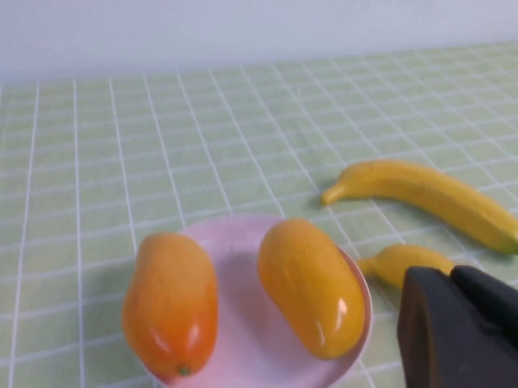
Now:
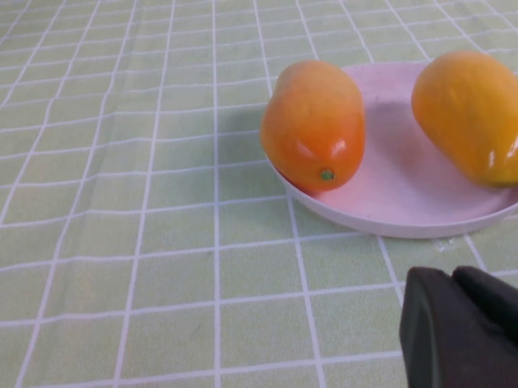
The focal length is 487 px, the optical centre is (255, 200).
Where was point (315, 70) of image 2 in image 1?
[170, 253]
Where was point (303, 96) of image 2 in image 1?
[158, 290]
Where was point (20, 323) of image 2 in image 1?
out of view
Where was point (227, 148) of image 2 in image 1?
[93, 318]
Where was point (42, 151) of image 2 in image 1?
out of view
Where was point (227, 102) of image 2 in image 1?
[91, 258]
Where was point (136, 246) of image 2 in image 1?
out of view
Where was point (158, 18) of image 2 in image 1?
[17, 149]
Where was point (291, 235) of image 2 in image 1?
out of view
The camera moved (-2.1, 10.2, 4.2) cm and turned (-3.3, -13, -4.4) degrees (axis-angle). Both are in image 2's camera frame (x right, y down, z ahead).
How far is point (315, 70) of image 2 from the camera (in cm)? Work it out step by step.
Same point in image 1: (170, 253)
Lens distortion: small
With the camera's turn undone = (170, 253) rotated by (3.3, 13, 4.4) degrees = (279, 222)
Parallax in y = 222 - 70 = 152 px
Pixels from centre = 222 - 200 = 22 px
Depth = (focal length * move down - pixels from centre * move ahead) / parallax = (487 * 10.2 - 22 * 4.2) / 152 = (4967.4 - 92.4) / 152 = 4875 / 152 = 32.1 cm
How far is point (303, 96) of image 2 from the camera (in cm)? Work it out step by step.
Same point in image 1: (158, 290)
Lens distortion: small
With the camera's turn undone = (158, 290) rotated by (3.3, 13, 4.4) degrees = (265, 256)
Parallax in y = 256 - 96 = 160 px
Pixels from centre = 256 - 200 = 56 px
Depth = (focal length * move down - pixels from centre * move ahead) / parallax = (487 * 10.2 - 56 * 4.2) / 160 = (4967.4 - 235.2) / 160 = 4732.2 / 160 = 29.6 cm
